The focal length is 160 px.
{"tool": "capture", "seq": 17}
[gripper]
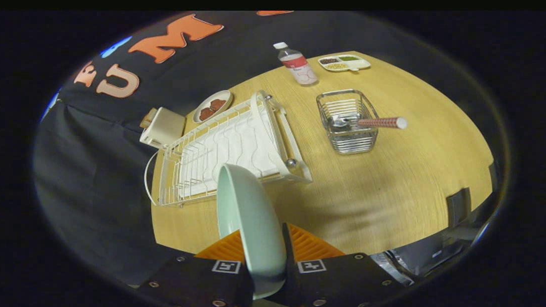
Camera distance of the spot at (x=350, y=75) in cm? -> 37.5cm, roughly.
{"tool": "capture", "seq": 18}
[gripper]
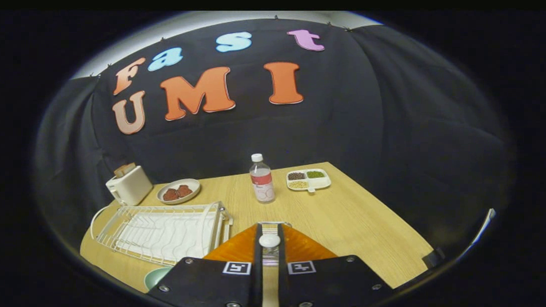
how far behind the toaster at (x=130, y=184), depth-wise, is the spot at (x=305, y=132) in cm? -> Something like 32.8cm.
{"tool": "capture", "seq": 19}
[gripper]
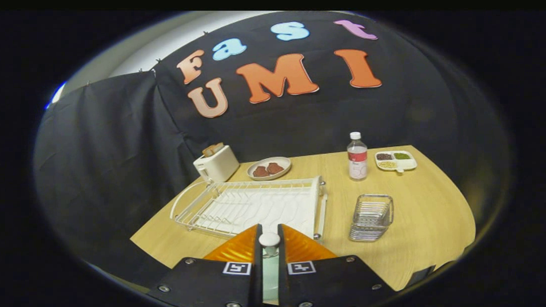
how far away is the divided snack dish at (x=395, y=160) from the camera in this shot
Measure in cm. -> That's 49.8cm.
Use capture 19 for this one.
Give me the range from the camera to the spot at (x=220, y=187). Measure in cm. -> The camera is 68.6cm from the spot at (x=220, y=187).
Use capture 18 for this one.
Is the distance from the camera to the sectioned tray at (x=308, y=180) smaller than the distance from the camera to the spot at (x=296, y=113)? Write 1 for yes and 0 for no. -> 1
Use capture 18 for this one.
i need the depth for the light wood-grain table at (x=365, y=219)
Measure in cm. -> 35.6cm.
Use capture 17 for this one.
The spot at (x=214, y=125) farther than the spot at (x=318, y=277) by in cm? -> 46.5cm more distance.
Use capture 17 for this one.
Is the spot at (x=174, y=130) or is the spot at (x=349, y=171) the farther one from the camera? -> It's the spot at (x=174, y=130).
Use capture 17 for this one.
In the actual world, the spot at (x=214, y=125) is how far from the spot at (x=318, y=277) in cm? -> 54.1cm or so.
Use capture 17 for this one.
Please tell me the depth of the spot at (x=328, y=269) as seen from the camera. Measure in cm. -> I'd say 5.8cm.
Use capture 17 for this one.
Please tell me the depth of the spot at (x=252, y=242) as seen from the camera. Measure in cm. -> Somewhere near 7.9cm.
